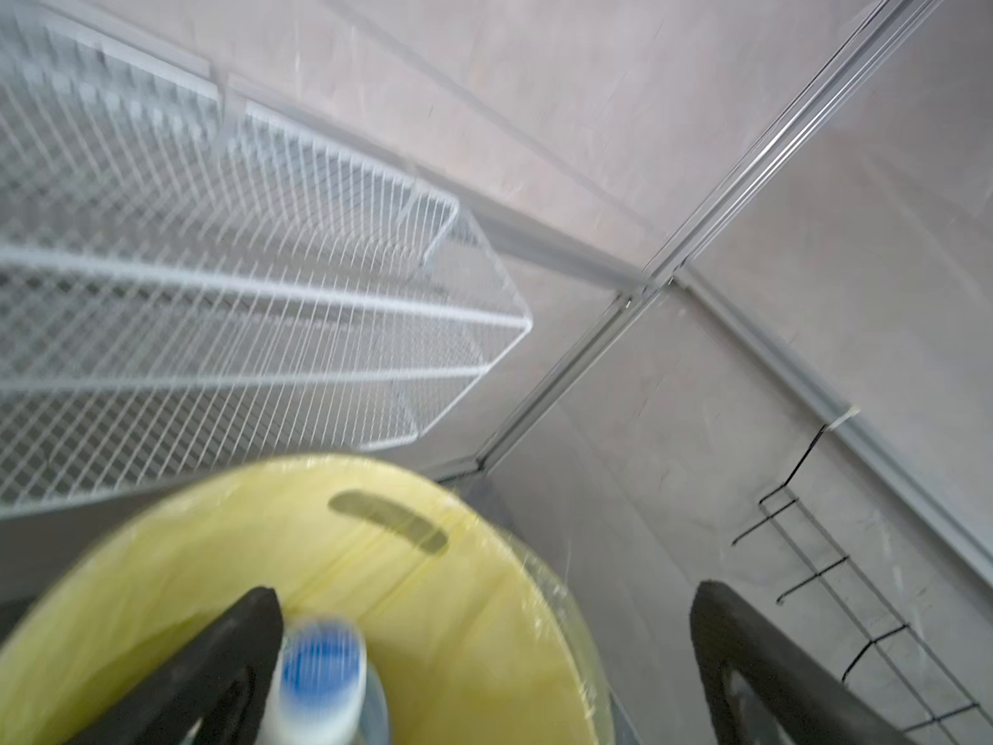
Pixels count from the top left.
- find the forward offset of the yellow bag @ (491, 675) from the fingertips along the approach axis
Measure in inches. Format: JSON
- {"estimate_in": 4.5}
